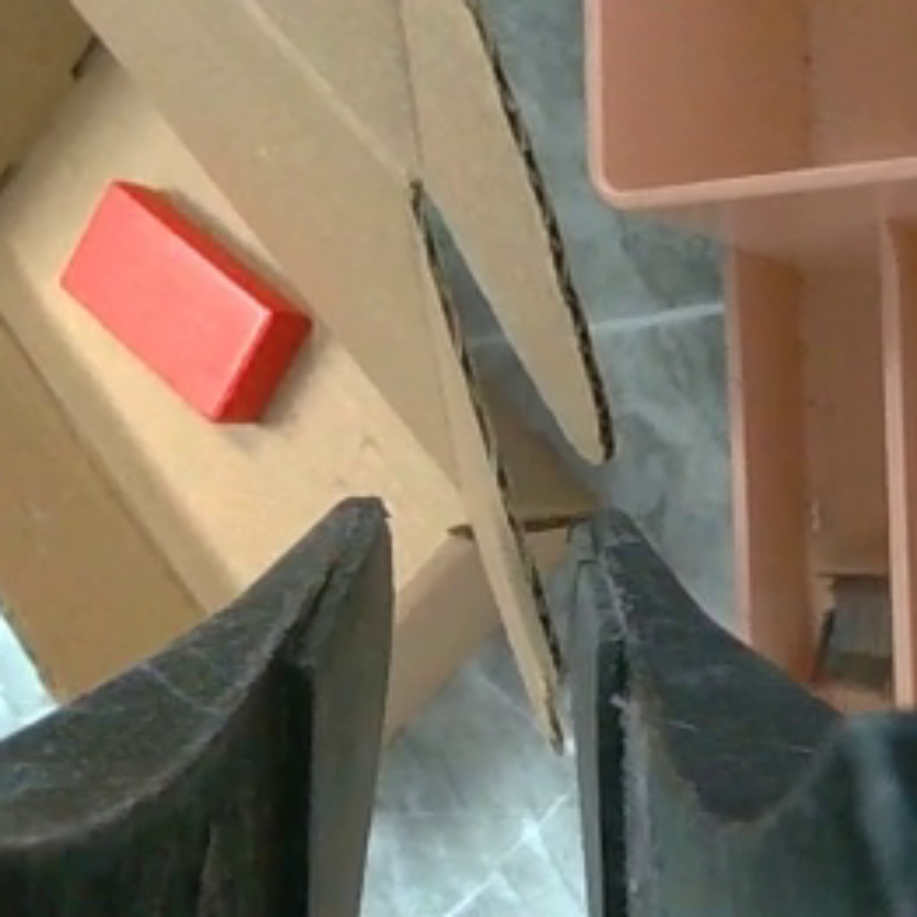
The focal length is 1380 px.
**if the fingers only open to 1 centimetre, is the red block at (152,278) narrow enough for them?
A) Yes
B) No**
B)

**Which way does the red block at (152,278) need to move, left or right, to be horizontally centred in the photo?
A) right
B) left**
A)

